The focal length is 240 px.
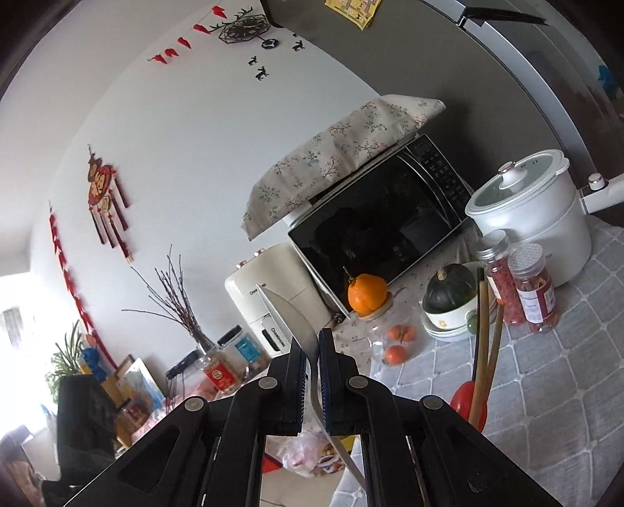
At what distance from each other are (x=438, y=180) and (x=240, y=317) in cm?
83.7

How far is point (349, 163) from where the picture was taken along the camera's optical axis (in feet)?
1.661

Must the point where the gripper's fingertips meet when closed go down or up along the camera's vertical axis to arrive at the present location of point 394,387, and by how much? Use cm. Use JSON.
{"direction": "down", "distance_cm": 17.0}

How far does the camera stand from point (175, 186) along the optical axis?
889 mm

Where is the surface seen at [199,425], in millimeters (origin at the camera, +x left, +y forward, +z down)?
(35, 56, 46)

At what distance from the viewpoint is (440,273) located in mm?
388

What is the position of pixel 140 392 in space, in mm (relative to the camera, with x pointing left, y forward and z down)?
(963, 960, 659)

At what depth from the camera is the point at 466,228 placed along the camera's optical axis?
0.556 meters

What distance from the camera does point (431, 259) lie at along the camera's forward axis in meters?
0.571

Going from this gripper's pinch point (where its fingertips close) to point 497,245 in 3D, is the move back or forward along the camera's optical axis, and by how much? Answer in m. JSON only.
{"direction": "forward", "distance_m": 0.127}

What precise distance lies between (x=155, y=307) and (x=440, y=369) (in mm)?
1134

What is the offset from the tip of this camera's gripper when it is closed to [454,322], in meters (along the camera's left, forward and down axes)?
(-0.229, 0.211, 0.042)

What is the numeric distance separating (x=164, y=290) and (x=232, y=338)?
0.506 m

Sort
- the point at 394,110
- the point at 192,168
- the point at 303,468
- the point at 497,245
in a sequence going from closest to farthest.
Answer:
the point at 497,245
the point at 394,110
the point at 303,468
the point at 192,168

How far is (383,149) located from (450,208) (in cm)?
21.7

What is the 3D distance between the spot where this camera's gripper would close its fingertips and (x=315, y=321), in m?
0.519

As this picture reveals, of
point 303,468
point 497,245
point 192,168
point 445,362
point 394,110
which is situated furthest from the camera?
point 192,168

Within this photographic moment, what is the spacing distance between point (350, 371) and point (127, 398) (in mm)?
1583

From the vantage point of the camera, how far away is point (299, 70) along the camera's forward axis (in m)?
0.790

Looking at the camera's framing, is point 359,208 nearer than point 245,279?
Yes

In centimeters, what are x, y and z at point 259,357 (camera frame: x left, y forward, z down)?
(16.5, 68.4, 25.1)

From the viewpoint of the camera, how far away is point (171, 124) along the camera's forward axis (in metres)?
0.856

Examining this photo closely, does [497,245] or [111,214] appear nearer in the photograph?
[497,245]

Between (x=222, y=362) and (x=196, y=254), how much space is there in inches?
18.66

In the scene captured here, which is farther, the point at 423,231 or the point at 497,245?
the point at 423,231

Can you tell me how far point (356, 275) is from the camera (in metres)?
0.552

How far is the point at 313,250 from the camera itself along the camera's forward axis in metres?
0.549
